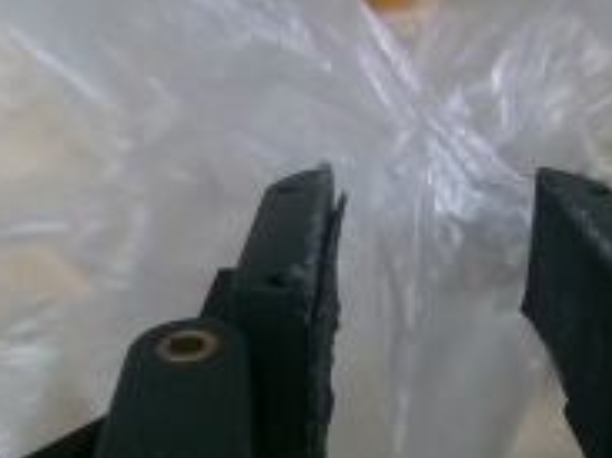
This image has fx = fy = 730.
### How far is the spot at (556, 295) from me, looking through this camera?
[A] 8 in
[B] 4 in
B

### How far is the spot at (282, 449) from me, looking through this camera?
[A] 7 in
[B] 3 in
[C] 1 in
B

### How far is the spot at (122, 195) from me, looking through this camera?
[A] 2 in
[B] 6 in
[C] 4 in
B

